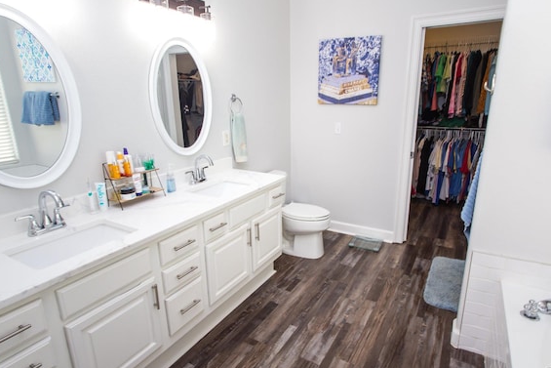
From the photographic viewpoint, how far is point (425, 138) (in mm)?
4421

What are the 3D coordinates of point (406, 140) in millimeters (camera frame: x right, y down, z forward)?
(1217, -408, 3061)

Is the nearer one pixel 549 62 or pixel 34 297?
pixel 34 297

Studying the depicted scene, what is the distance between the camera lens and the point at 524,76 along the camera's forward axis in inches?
59.5

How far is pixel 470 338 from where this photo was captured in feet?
6.22

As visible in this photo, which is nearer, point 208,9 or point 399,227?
point 208,9

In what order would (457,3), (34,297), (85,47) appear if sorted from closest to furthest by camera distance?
(34,297), (85,47), (457,3)

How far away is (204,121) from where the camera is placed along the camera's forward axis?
2523mm

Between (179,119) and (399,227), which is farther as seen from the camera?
(399,227)

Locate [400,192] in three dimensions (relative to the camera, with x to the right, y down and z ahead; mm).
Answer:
(1216, 86, 3195)

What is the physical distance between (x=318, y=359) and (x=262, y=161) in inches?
73.4

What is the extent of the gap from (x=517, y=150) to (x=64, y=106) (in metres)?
2.24

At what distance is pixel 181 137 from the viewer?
92.3 inches

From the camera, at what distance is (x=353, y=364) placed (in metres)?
1.84

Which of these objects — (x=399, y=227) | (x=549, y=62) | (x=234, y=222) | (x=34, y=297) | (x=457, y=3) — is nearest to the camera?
(x=34, y=297)

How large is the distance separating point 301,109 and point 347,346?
2370 mm

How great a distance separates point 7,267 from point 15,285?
182 mm

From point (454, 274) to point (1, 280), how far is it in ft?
9.48

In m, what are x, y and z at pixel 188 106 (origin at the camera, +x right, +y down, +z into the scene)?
(-0.61, -0.55, 2.39)

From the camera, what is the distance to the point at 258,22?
2947 mm

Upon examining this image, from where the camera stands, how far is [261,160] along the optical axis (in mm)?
3220

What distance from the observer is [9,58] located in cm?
153

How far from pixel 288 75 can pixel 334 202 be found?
1432mm
